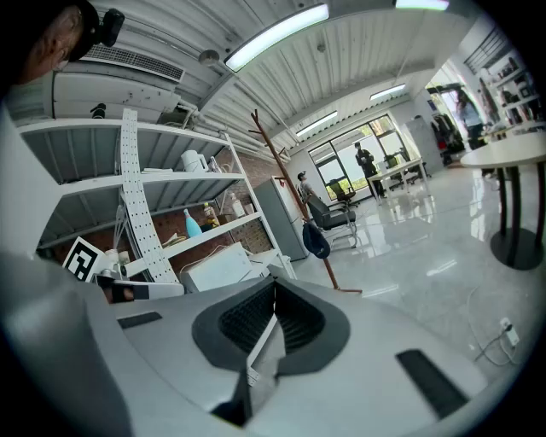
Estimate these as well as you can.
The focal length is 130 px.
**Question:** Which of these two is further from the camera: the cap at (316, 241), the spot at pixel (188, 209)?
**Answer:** The spot at pixel (188, 209) sits farther back.

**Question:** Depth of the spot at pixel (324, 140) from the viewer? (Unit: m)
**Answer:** Somewhere near 4.1 m.

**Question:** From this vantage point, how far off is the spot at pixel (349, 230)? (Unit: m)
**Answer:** I'd estimate 2.3 m.

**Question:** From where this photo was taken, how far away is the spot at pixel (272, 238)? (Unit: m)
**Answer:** The spot at pixel (272, 238) sits about 1.3 m away.

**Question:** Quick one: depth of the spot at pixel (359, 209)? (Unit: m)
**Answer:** The depth is 3.2 m.

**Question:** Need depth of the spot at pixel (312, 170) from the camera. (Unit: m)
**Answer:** Around 4.5 m.

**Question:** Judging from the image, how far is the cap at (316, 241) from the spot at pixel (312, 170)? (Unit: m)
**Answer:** roughly 4.3 m

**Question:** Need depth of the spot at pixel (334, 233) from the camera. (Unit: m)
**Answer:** The depth is 2.6 m.

